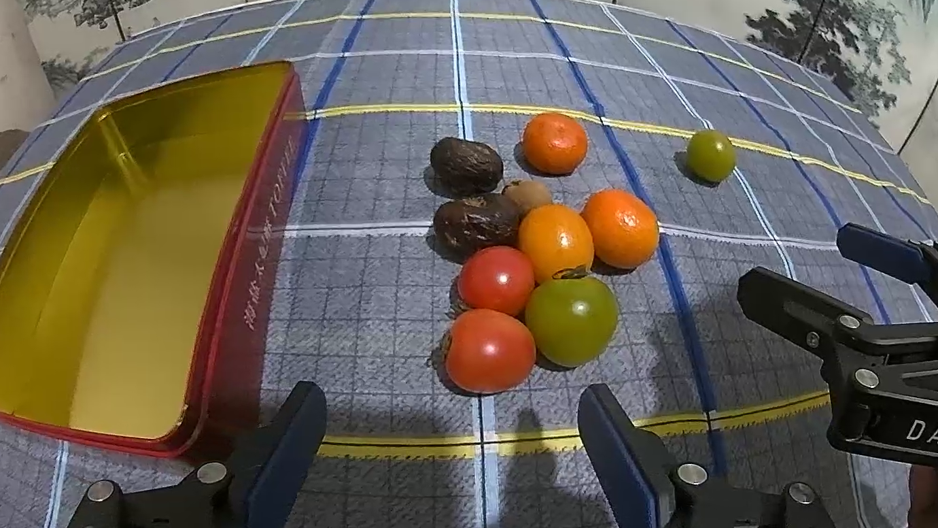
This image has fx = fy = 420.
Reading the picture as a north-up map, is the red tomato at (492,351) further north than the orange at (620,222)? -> No.
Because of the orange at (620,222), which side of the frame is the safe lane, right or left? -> Left.
